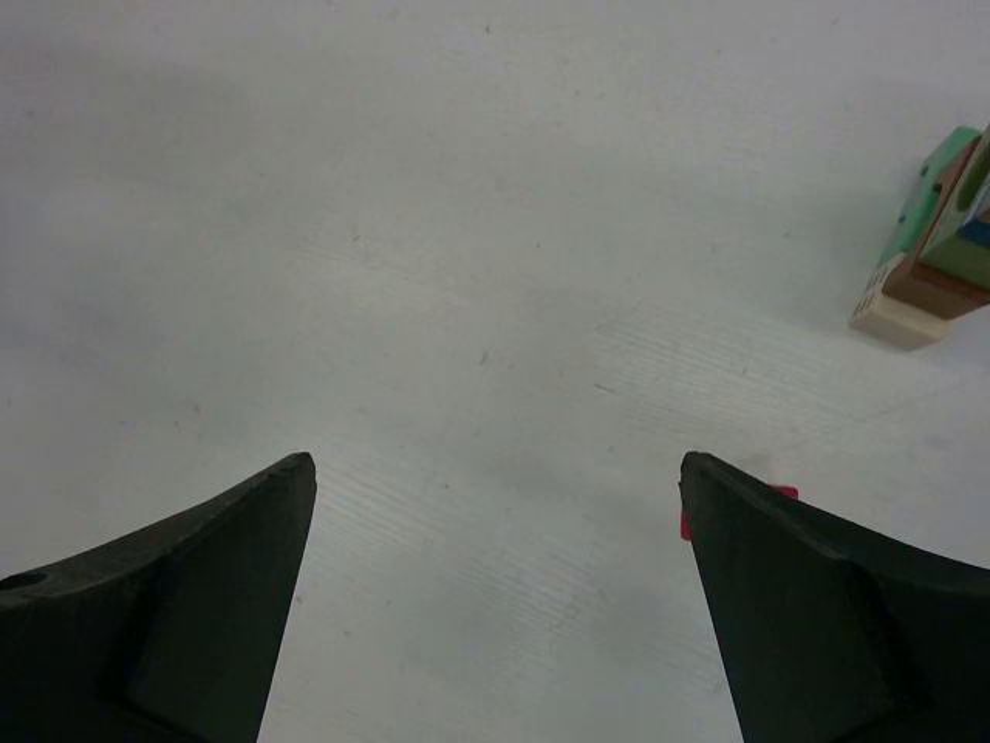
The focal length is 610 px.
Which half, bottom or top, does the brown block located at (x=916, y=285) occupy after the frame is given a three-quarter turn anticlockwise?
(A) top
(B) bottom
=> (B)
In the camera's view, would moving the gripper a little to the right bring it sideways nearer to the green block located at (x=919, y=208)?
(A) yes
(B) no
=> (A)
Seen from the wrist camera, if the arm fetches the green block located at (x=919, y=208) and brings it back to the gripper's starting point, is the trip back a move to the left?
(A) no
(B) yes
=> (B)
